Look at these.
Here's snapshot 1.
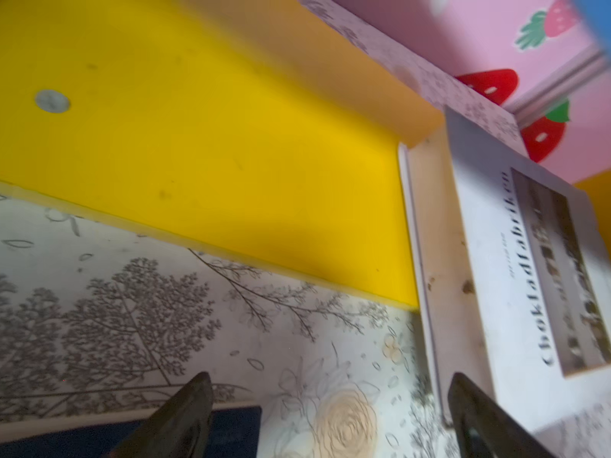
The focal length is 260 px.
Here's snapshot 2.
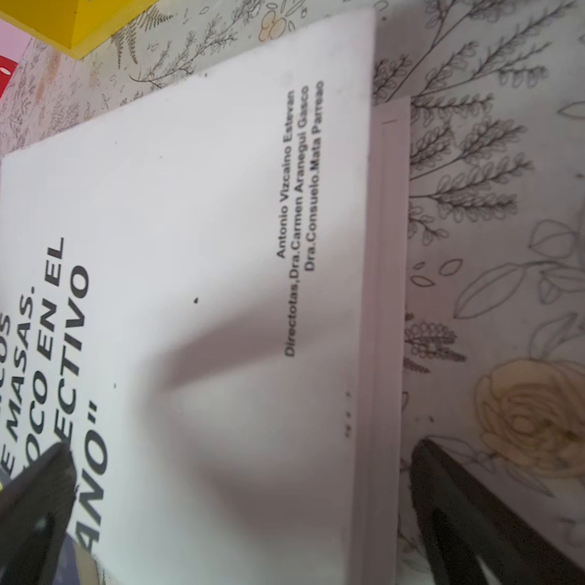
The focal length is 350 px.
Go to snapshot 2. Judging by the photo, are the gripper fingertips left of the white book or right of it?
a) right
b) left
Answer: a
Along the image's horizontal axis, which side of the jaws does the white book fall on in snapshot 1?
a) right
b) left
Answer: a
